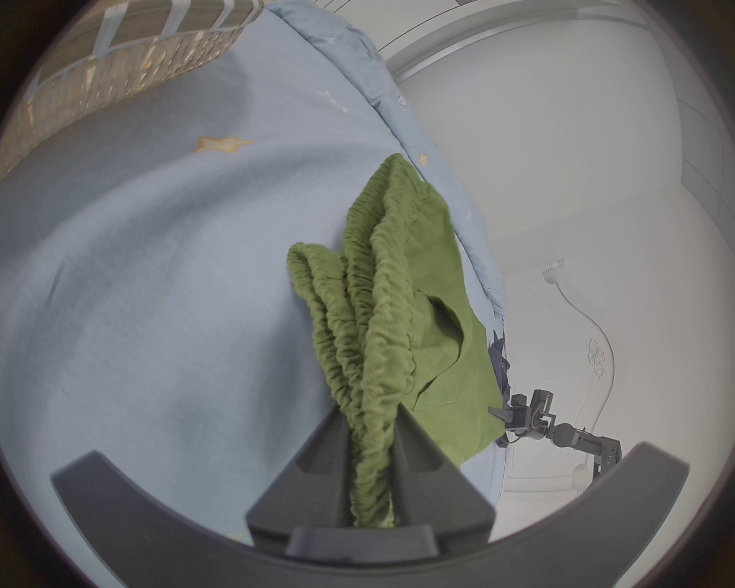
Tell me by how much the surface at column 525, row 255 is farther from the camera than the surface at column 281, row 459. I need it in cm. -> 122.8 centimeters
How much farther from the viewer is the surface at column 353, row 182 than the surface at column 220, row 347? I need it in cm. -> 11.5 centimeters
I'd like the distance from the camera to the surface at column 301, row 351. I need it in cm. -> 10.8 centimeters
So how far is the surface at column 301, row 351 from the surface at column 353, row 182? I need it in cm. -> 17.3 centimeters
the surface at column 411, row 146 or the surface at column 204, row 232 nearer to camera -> the surface at column 204, row 232
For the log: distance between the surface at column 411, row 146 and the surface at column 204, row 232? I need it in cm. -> 49.3 centimeters
